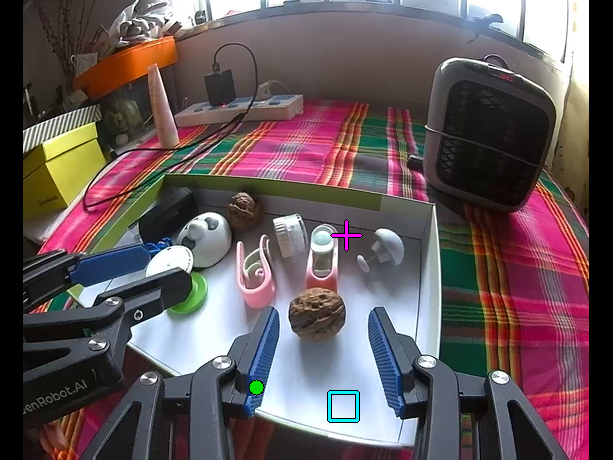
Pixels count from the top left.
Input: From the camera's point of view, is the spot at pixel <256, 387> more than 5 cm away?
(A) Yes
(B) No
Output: A
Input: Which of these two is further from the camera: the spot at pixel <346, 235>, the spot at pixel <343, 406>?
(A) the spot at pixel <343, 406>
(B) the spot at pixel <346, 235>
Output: B
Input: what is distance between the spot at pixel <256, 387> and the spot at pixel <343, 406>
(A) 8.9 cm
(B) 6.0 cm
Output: B
